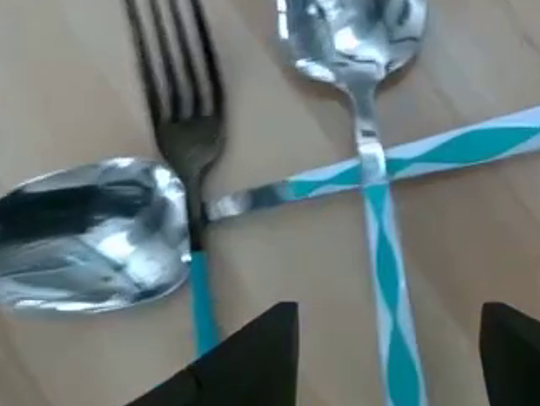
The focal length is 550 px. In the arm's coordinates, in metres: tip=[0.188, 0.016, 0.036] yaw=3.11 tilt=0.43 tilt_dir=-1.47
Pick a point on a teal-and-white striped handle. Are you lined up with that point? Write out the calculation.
Teal-and-white striped handle: at (535, 128)
Going straight down, the gripper lands at: (393, 309)
Error right in the picture ~ 0.037 m
Error up in the picture ~ 0.047 m
Picture right, in the arm's axes = (cos(yaw), sin(yaw)) = (cos(3.11), sin(3.11)) = (-1.000, 0.032)
Picture up, in the arm's axes = (-sin(yaw), cos(yaw)) = (-0.032, -1.000)
Move = error right * picture right + error up * picture up = 0.037 * (-1.000, 0.032) + 0.047 * (-0.032, -1.000) = (-0.039, -0.046) m
Goal = tip + move = (0.188, 0.016) + (-0.039, -0.046) = (0.149, -0.030) m
Length of the move = sqrt((-0.039)**2 + (-0.046)**2) = 0.060 m
Lined up (within 0.02 m)? 0.060 >= 0.02, so no
